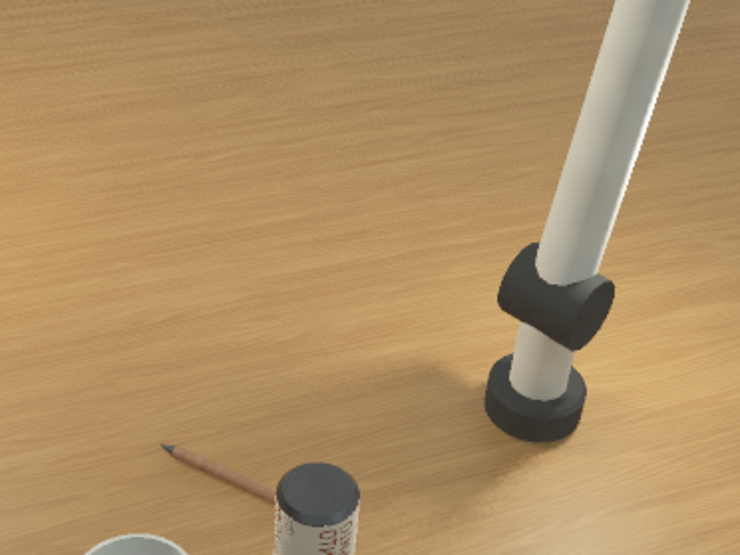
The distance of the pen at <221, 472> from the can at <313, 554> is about 19.1 centimetres.
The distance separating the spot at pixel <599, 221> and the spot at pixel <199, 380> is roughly 36.3 centimetres.
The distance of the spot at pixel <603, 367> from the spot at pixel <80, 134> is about 61.9 centimetres.
